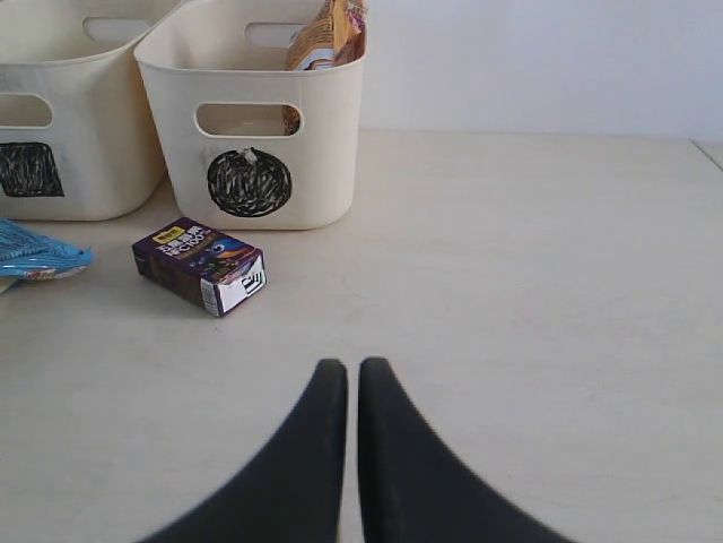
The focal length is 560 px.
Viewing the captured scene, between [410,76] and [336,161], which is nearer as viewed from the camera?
[336,161]

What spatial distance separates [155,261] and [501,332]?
0.834 feet

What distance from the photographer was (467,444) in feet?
1.043

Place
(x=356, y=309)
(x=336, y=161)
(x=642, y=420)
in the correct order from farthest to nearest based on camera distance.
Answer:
(x=336, y=161)
(x=356, y=309)
(x=642, y=420)

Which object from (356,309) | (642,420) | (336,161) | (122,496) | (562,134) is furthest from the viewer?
(562,134)

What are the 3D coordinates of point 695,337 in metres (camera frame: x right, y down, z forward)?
(0.233, 0.062, 0.390)

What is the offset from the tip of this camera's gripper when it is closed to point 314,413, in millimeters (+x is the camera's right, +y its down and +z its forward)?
(-7, -5, -29)

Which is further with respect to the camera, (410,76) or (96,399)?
(410,76)

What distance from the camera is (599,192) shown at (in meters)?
0.552

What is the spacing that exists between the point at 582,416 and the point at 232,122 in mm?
491

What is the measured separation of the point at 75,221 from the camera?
0.496 meters

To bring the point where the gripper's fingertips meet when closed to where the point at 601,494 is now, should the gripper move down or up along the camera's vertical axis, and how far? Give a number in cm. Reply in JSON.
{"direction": "down", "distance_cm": 9.8}

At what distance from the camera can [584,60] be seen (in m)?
0.607

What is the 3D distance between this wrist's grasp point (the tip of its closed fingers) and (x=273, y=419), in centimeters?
22.6

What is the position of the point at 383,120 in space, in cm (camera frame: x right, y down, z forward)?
(2.8, -15.1, 66.2)

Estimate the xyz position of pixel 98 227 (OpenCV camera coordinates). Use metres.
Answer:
(-0.228, -0.017, 0.490)

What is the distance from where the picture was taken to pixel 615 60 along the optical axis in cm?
60.5

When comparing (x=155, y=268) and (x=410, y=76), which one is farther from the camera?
(x=410, y=76)

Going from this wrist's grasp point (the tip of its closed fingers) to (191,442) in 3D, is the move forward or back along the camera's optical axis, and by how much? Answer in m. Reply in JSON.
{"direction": "forward", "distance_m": 0.197}

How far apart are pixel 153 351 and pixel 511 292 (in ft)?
0.858

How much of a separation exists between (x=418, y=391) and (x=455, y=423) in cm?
3.0

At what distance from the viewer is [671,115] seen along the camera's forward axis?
0.639 m

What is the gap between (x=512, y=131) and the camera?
2.170 ft

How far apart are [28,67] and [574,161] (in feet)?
1.690

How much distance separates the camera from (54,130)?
1.424 feet

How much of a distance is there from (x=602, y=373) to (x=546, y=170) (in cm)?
28.4

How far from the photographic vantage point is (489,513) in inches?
2.58
